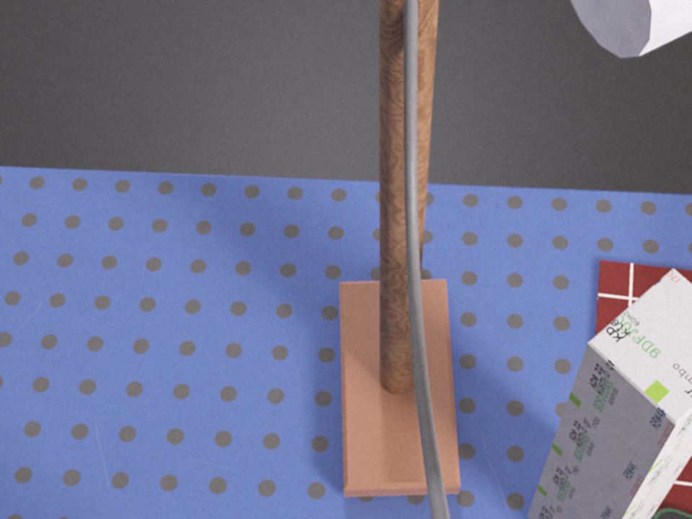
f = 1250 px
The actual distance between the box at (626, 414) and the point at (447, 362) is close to 196 mm.
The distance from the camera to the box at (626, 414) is 438 mm.
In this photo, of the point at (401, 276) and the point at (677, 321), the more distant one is the point at (401, 276).
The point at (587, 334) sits 650 mm from the camera.
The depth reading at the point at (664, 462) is 465 mm.
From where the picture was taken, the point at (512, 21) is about 1926 mm away.
